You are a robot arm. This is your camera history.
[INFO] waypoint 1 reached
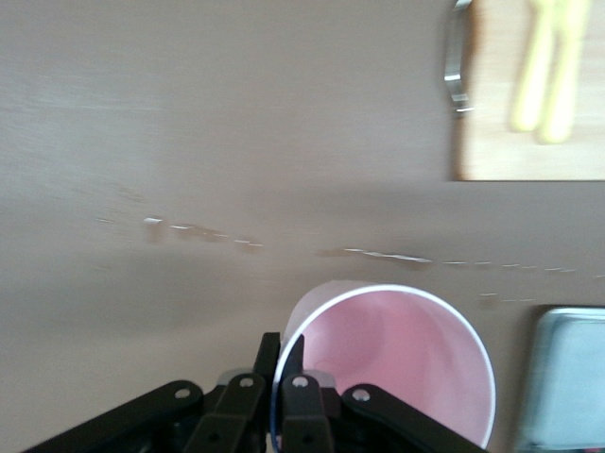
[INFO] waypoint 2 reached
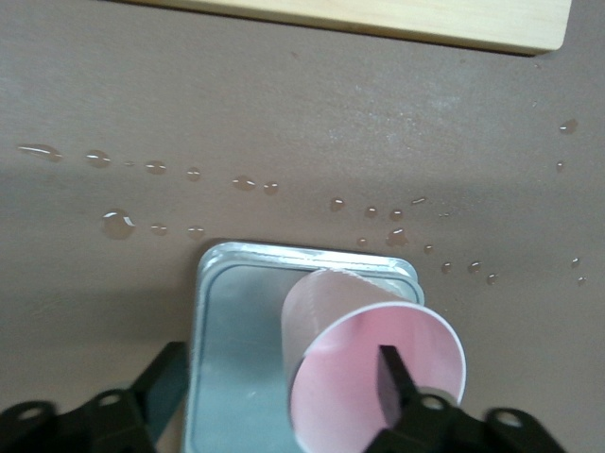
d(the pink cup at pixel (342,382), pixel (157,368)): 10.9 cm
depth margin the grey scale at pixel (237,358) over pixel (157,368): 9.4 cm
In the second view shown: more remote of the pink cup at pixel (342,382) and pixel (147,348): Pixel (147,348)
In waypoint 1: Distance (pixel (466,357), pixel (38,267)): 33.3 cm
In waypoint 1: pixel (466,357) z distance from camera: 15.4 cm
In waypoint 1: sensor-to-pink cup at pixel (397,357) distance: 19.5 cm
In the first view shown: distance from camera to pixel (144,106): 30.2 cm
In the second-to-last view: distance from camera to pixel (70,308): 31.7 cm
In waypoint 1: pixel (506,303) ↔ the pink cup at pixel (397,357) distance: 25.7 cm
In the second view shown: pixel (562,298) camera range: 30.2 cm
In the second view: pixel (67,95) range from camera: 20.9 cm
